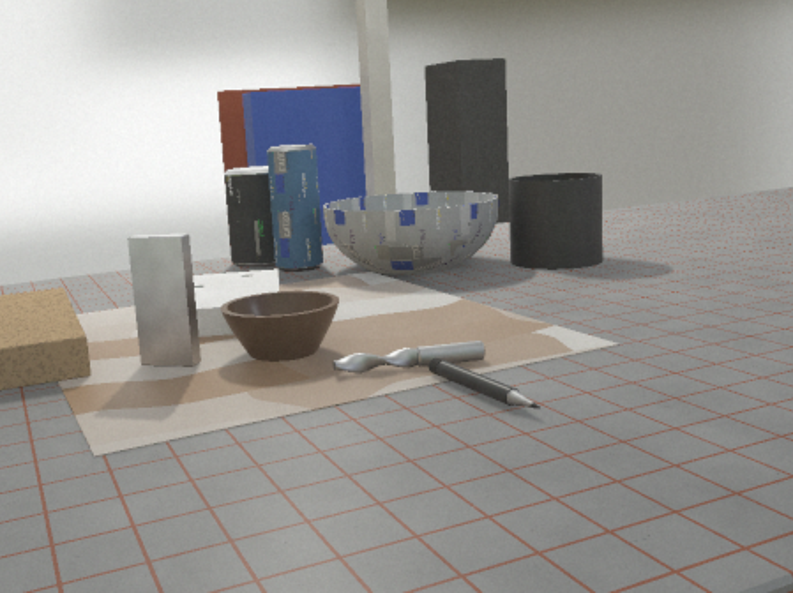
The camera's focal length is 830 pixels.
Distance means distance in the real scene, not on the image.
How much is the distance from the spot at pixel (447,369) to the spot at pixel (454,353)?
around 34 millimetres

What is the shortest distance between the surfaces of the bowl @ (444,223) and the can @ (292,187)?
around 10 millimetres

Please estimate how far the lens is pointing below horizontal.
around 12 deg

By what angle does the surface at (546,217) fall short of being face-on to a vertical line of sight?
around 90 deg

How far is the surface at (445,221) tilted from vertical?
around 6 deg

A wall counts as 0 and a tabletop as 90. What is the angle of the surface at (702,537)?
around 90 deg

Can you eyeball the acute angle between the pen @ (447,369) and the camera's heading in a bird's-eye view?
around 31 deg

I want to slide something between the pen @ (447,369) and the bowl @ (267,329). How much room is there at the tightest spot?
around 81 millimetres

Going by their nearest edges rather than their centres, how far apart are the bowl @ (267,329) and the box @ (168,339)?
around 16 millimetres

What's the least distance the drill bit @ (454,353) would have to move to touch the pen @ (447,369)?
around 9 millimetres

